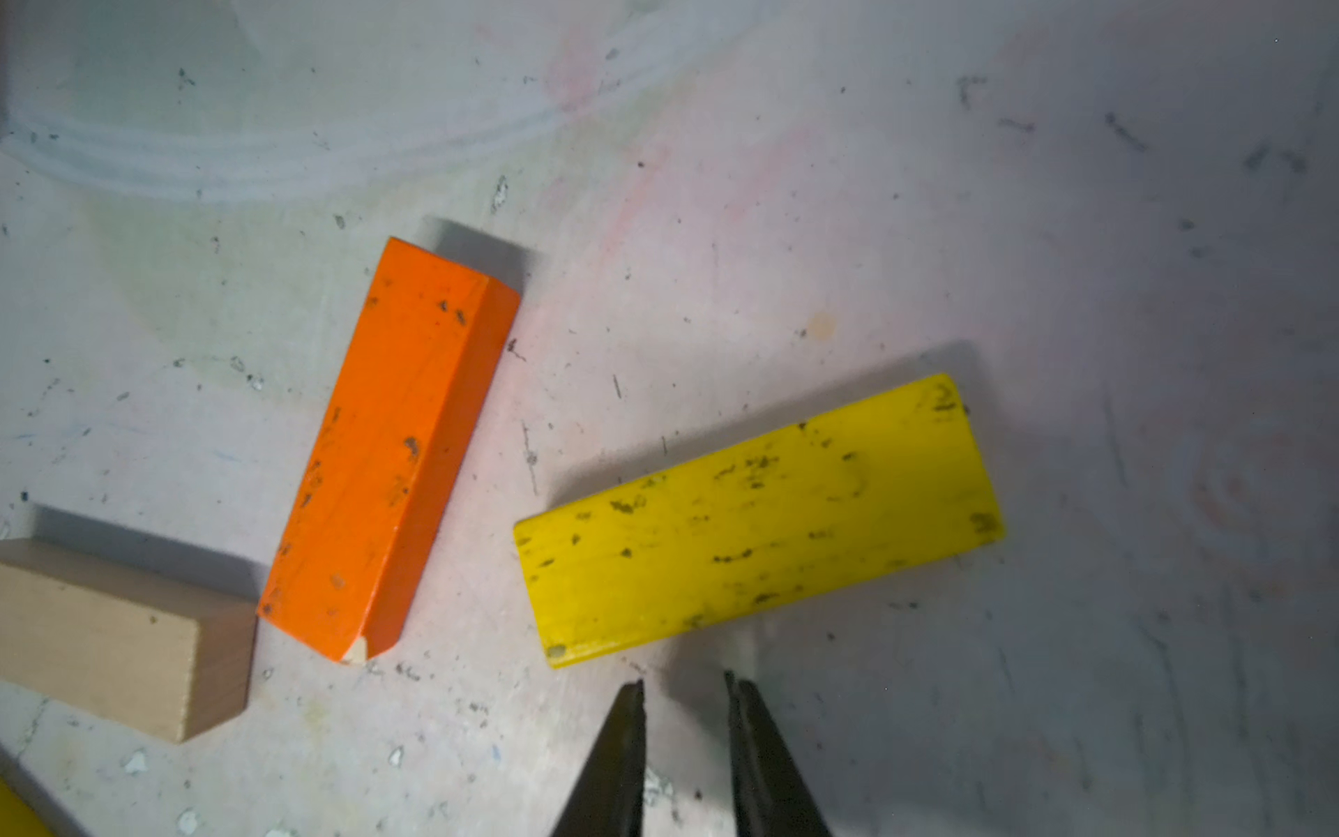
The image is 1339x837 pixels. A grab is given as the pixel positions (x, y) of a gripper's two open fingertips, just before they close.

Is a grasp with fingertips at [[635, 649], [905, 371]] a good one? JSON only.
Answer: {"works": false, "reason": "too_narrow"}

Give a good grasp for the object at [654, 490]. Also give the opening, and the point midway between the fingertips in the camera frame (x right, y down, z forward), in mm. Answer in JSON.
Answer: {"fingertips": [[702, 399], [780, 654]], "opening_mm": 52, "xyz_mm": [14, 18, 101]}

